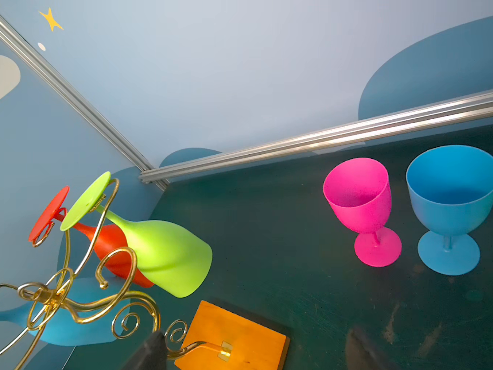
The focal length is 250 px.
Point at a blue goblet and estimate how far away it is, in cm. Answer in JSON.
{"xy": [454, 175], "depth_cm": 31.0}
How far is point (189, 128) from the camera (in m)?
0.742
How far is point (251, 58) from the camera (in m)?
0.522
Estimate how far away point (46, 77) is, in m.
0.720
